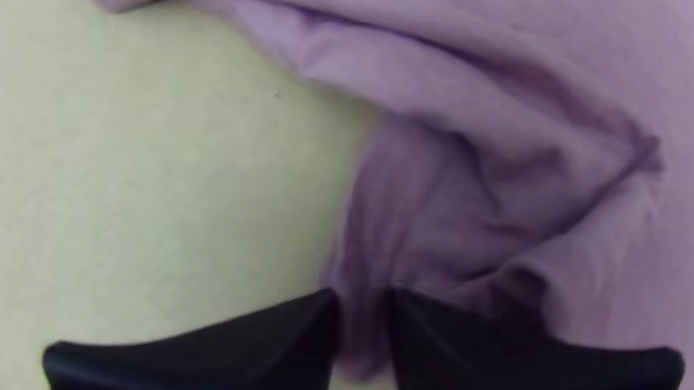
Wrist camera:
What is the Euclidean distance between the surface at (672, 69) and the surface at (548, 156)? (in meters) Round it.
My estimate is 0.11 m.
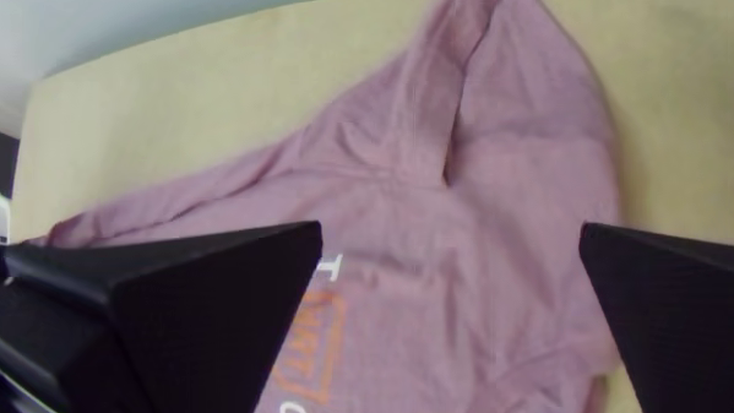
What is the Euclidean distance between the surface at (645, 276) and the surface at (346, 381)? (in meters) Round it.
My estimate is 0.20 m.
